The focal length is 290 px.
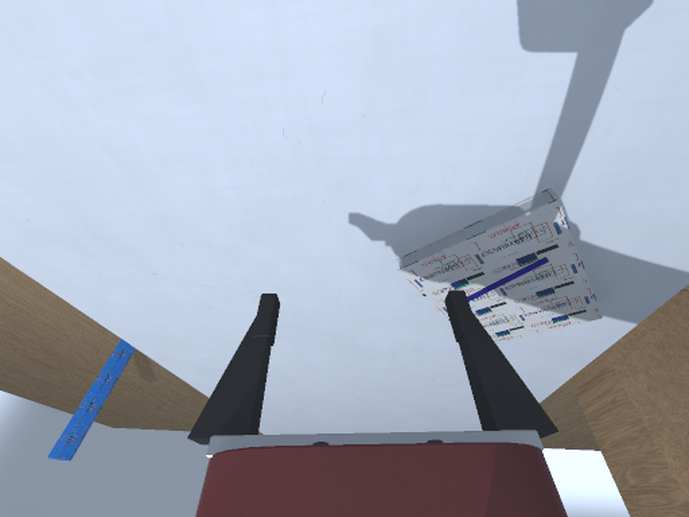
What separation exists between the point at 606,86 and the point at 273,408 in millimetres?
708

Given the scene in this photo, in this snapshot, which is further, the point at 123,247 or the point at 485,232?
the point at 123,247

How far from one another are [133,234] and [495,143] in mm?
286

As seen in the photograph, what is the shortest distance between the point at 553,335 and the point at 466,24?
33.4 centimetres

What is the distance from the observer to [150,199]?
217 mm

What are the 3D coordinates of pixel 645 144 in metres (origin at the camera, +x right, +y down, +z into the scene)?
(0.172, -0.065, 0.164)

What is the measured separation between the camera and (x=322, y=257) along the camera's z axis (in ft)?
0.832

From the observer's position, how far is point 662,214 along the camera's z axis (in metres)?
0.198

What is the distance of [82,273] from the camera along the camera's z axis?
0.968 ft

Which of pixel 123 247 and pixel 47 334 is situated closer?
pixel 123 247

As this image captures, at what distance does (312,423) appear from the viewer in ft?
2.353

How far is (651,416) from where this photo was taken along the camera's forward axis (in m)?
0.966

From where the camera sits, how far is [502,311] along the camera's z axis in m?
0.276

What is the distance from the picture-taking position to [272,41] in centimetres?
13.9

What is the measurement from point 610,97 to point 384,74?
0.385ft

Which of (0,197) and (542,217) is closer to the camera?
(542,217)

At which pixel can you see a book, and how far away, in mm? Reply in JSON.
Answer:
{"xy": [503, 256], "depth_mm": 220}

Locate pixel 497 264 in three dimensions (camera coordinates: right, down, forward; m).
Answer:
(0.121, 0.005, 0.227)
